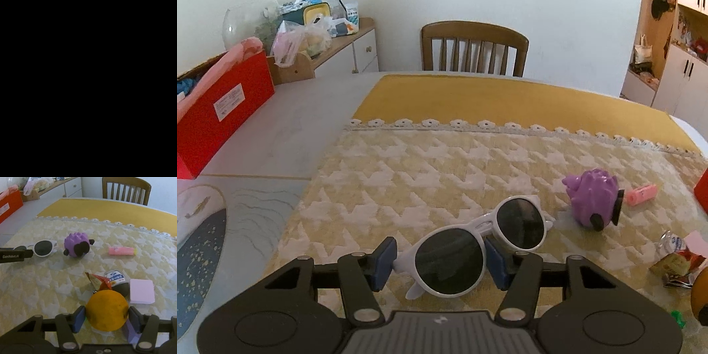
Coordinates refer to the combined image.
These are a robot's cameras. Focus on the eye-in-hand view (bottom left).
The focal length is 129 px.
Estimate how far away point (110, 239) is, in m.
0.29
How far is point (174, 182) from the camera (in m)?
0.71
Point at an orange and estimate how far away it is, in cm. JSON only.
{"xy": [107, 311], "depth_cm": 12.1}
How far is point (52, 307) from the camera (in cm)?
19.3
